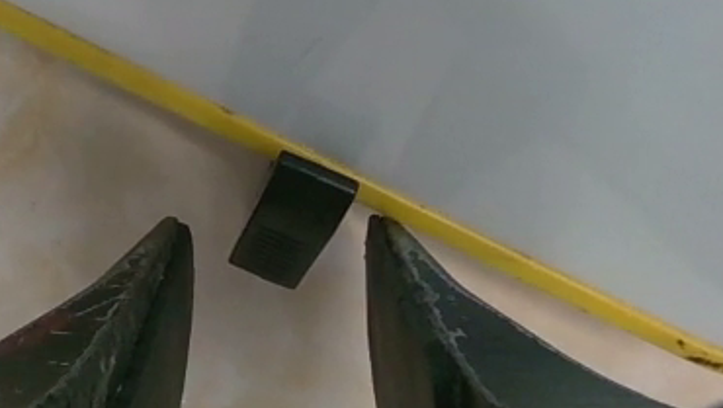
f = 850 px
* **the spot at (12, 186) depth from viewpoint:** 15.6 cm.
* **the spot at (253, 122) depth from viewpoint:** 13.0 cm.
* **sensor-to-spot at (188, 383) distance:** 16.5 cm.
